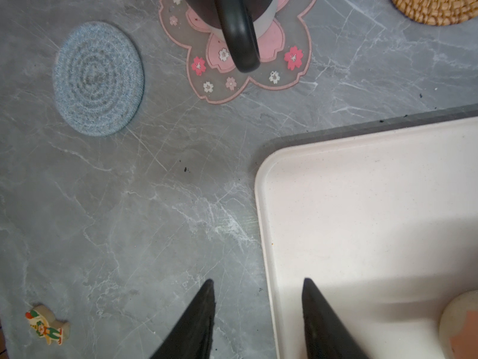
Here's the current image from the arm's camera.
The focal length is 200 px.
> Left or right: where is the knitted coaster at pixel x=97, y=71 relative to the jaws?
left
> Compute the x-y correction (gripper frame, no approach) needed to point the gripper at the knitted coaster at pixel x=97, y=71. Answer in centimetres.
16.4 centimetres to the left, 8.5 centimetres up
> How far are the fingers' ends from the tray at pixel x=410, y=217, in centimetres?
about 16.2 centimetres
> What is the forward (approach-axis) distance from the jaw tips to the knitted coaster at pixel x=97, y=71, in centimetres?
about 17.2 centimetres
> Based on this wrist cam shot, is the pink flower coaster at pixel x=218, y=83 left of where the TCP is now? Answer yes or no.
yes
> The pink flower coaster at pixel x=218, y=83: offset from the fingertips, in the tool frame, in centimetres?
3.6 centimetres to the left, 7.5 centimetres up, 15.1 centimetres forward
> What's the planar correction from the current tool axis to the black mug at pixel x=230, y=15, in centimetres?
1.3 centimetres to the left, 11.0 centimetres up
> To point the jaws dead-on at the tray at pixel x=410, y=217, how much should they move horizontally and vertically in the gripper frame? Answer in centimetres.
13.8 centimetres to the right, 2.4 centimetres down
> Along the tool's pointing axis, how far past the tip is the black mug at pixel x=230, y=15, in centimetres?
about 6.6 centimetres
